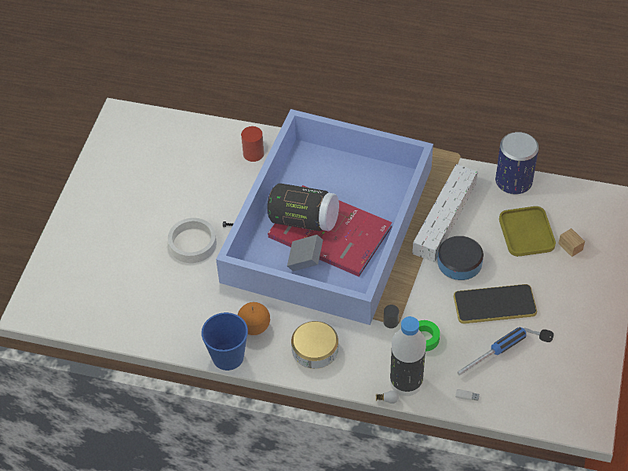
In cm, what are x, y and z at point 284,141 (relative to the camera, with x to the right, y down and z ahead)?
(-5.9, -18.8, 254.0)

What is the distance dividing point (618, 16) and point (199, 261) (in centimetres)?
218.2

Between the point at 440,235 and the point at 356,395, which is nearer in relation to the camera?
the point at 356,395

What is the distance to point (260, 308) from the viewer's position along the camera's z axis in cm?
230.2

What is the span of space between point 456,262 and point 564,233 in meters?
0.221

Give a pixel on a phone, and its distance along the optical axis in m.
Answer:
[494,304], 2.352 m

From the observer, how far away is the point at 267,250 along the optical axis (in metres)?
2.446

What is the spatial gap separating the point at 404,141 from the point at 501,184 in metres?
0.208

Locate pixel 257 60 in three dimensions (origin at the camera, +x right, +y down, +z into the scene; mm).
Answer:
(-177, -551, 4009)

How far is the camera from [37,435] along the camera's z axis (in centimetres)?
223.9

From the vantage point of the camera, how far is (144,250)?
8.061ft

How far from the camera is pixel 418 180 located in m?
2.452

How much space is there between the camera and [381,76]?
155.65 inches

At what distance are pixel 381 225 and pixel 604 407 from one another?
1.800ft

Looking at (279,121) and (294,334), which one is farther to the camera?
(279,121)

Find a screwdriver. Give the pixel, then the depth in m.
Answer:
(499,347), 2.279 m

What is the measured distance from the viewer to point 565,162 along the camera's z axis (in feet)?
12.205

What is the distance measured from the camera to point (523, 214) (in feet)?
8.155

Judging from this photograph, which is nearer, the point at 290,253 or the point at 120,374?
the point at 120,374
